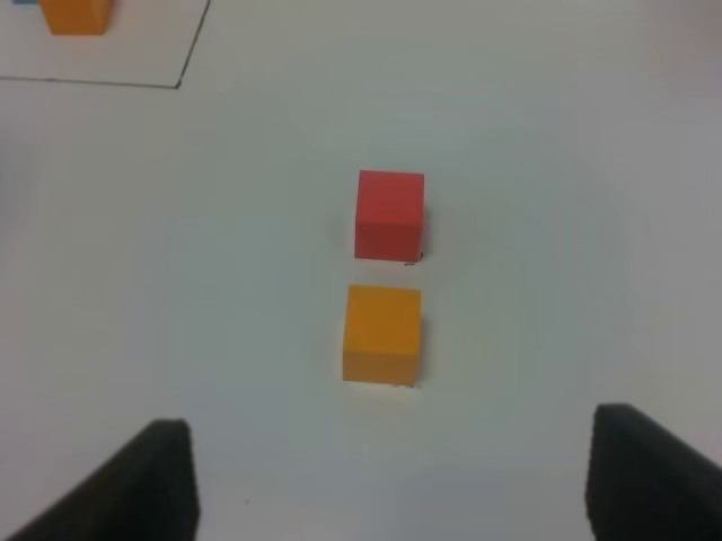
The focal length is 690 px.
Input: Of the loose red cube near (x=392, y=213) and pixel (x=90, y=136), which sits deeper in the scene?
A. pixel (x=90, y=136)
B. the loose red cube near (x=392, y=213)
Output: A.
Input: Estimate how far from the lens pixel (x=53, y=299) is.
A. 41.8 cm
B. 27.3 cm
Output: A.
